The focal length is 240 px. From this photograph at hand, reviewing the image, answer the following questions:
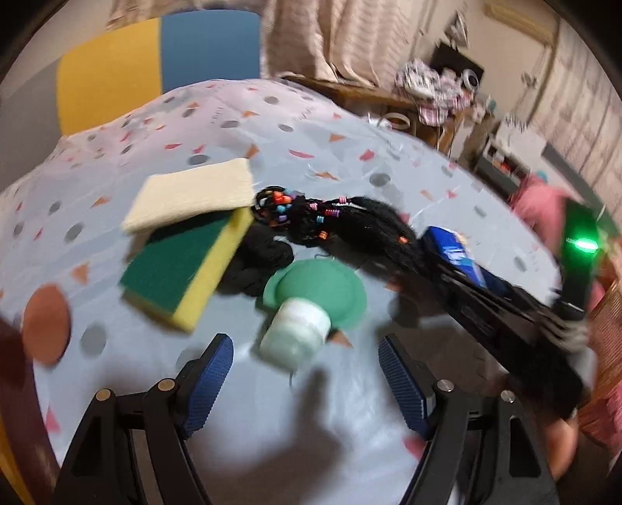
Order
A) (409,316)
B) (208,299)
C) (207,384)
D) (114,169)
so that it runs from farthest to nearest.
1. (114,169)
2. (409,316)
3. (208,299)
4. (207,384)

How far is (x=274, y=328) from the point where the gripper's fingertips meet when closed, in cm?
2.1

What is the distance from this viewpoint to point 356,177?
12.18 inches

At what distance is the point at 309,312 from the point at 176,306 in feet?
0.27

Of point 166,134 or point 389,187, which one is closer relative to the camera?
point 389,187

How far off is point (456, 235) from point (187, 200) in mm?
238

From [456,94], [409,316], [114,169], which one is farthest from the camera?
[456,94]

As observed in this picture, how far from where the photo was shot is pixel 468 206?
1.107 feet

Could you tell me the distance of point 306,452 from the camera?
0.380ft

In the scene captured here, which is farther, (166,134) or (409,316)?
(166,134)

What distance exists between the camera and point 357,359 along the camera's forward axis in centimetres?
16.2

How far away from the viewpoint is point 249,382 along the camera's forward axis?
0.14 meters

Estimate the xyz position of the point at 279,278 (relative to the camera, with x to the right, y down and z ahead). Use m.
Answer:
(-0.020, 0.005, 0.178)

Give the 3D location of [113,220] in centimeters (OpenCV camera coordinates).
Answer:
(-21.8, -5.8, 20.1)

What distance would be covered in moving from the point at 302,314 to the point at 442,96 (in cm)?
170.4

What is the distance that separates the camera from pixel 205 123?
0.36 meters

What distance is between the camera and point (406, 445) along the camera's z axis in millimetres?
121

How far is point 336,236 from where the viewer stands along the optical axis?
0.768 ft

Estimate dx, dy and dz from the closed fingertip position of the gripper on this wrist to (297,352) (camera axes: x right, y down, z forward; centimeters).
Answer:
(-0.5, 1.5, 0.9)

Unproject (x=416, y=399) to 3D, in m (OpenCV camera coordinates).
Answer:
(0.039, 0.045, 0.068)

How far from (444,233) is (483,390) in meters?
0.15

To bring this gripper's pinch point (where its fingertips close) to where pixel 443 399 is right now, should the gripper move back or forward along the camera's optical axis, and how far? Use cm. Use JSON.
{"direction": "back", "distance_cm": 6.7}

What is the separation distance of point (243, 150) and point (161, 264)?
231 millimetres

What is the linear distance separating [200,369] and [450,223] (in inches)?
13.23

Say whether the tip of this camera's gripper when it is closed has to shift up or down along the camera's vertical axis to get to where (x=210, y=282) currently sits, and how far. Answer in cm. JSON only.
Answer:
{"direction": "up", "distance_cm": 2.7}

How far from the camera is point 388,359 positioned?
0.10 meters

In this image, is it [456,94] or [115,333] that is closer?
[115,333]
